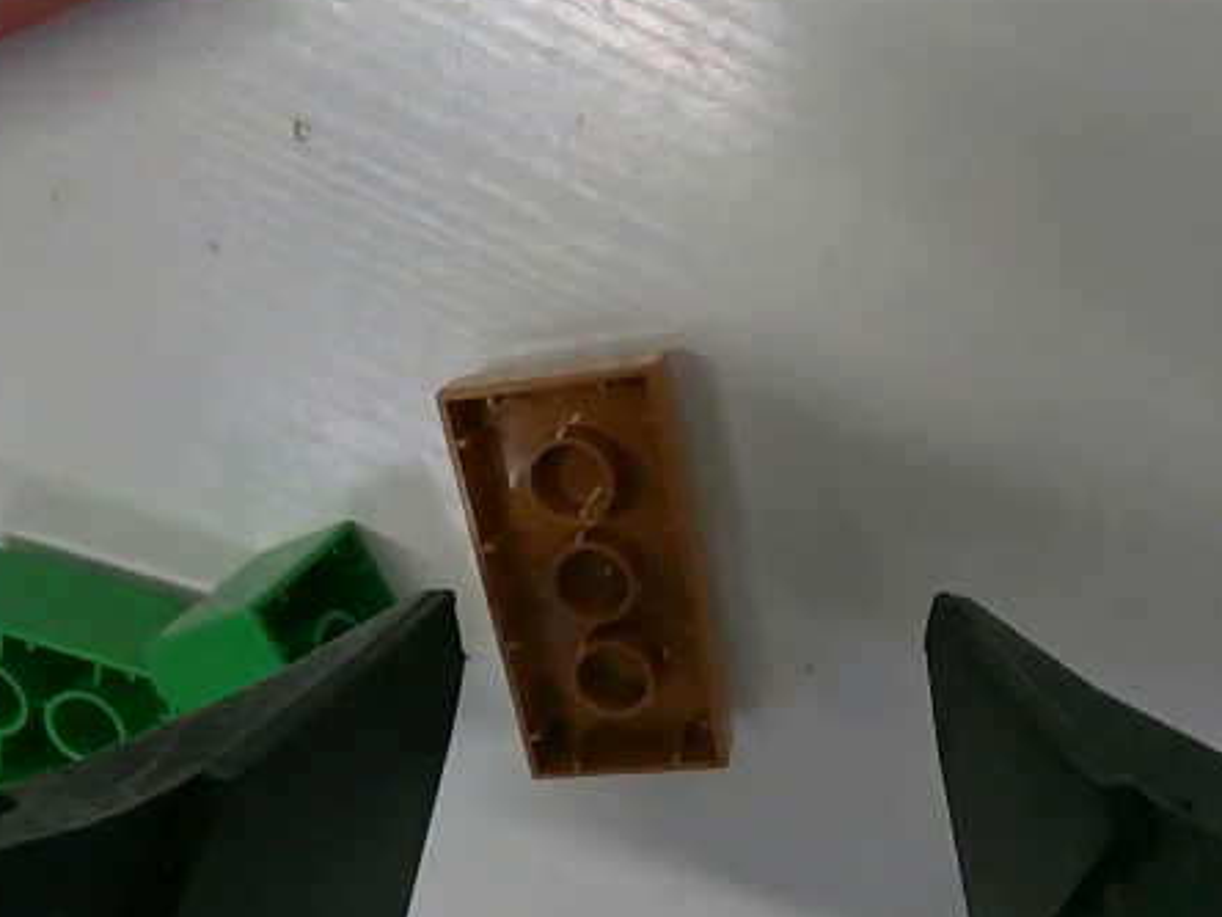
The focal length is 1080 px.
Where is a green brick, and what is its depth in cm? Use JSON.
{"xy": [20, 678], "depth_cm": 16.4}
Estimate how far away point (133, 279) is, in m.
0.161
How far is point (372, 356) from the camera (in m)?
0.162
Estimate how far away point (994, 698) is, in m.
0.111
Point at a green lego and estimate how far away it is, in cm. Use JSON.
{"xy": [306, 590], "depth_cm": 16.0}
